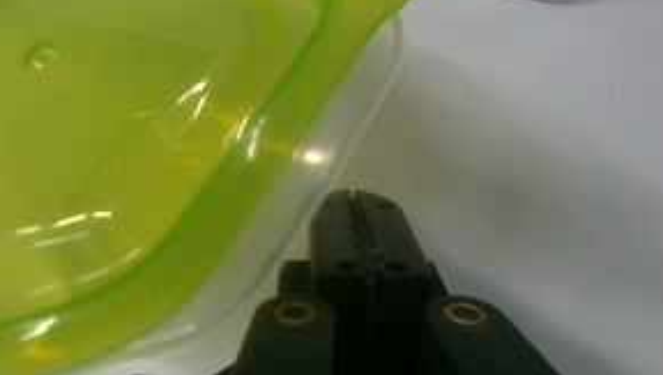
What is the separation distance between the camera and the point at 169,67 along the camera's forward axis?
146mm

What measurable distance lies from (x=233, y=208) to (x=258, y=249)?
0.045 feet

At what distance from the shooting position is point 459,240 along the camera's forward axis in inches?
4.68

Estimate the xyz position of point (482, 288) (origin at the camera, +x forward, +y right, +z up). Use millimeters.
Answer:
(113, 33, -23)

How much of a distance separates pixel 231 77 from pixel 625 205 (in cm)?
10.3

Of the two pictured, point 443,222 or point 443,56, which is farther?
point 443,56

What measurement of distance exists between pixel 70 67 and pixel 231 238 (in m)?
0.090

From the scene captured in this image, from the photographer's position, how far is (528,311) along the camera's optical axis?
4.32 inches

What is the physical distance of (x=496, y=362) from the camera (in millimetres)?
62

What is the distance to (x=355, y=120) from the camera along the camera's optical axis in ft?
0.407

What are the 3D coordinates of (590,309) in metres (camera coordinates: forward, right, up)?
(0.109, 0.055, -0.026)

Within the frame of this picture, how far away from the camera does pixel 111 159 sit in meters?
0.130

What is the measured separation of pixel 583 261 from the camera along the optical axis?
114 mm

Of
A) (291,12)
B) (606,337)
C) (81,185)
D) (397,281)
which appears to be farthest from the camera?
(291,12)

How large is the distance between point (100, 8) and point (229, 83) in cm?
6.7

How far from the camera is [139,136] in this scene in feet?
0.435

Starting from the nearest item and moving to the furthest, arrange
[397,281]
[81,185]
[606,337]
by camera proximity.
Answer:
[397,281] < [606,337] < [81,185]

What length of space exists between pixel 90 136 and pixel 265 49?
0.055 m

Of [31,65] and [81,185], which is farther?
[31,65]

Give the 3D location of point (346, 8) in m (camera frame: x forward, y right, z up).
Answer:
(0.144, 0.004, 0.051)

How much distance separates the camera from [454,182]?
0.126m

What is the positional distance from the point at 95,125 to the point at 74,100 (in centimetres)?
1.6
